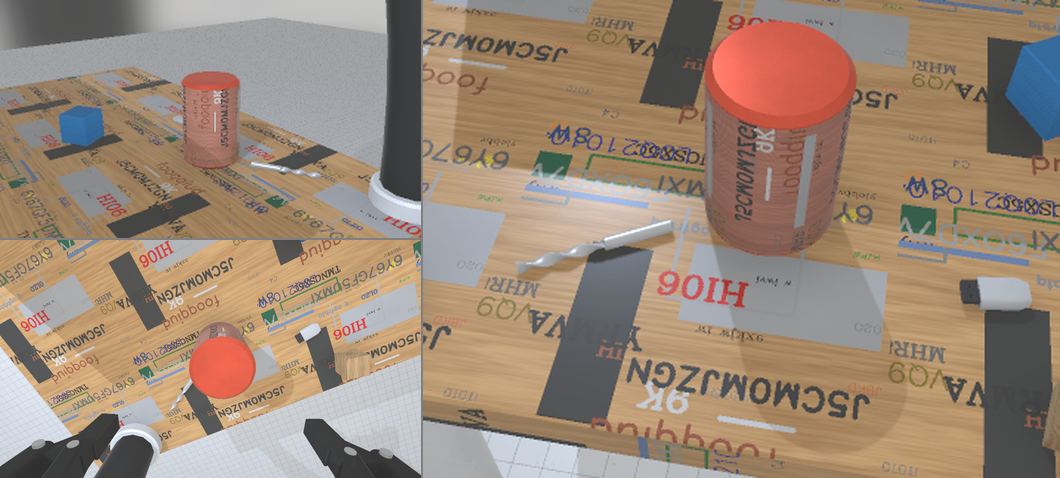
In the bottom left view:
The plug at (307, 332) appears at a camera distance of 313mm.
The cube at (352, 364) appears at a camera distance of 303mm.
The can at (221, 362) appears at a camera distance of 223mm.
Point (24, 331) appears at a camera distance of 329mm.
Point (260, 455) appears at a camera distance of 1217mm.
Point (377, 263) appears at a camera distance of 289mm.
